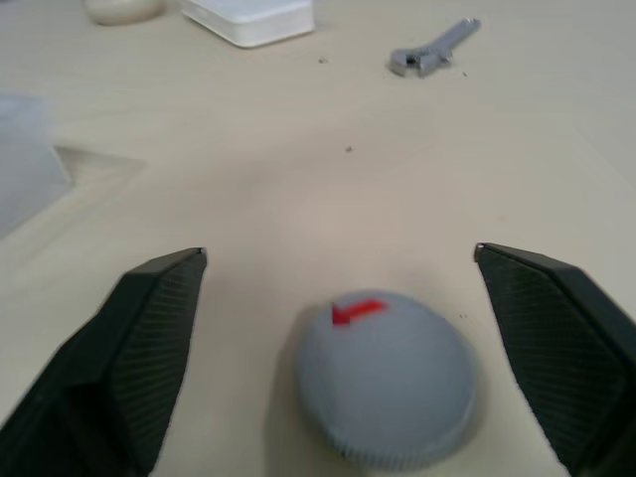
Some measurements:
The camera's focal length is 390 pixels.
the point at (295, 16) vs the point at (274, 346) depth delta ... 20.9 cm.
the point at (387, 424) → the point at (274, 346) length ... 4.5 cm.
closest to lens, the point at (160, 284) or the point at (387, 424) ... The point at (160, 284).
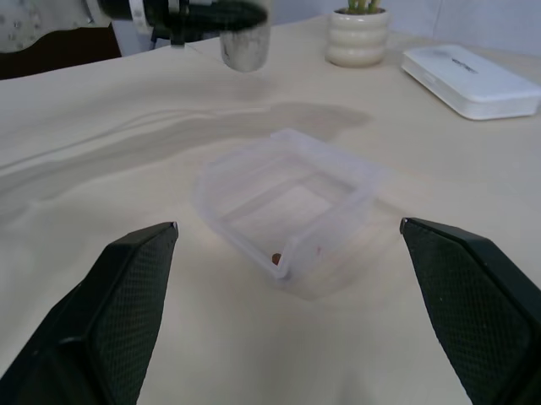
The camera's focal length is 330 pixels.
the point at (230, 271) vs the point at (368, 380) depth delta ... 7.0 cm.
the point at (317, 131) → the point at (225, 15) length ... 16.0 cm.
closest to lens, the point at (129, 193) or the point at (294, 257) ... The point at (294, 257).
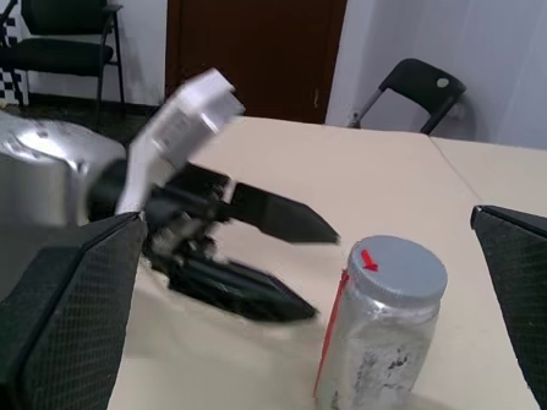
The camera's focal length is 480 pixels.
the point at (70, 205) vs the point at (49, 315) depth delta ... 18.8 cm.
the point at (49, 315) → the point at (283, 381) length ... 26.6 cm.
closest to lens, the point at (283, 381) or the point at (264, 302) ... The point at (264, 302).
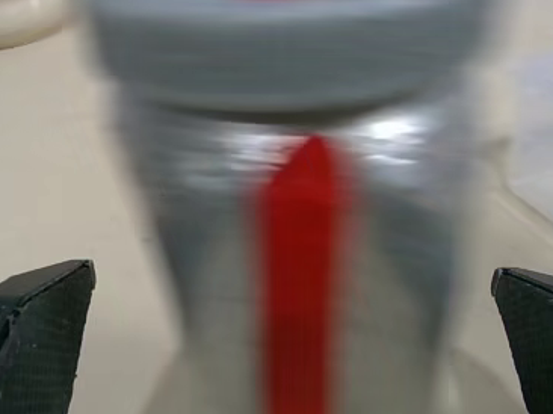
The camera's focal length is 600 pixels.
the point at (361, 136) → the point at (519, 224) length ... 16.8 cm.
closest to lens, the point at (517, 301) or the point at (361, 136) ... The point at (361, 136).
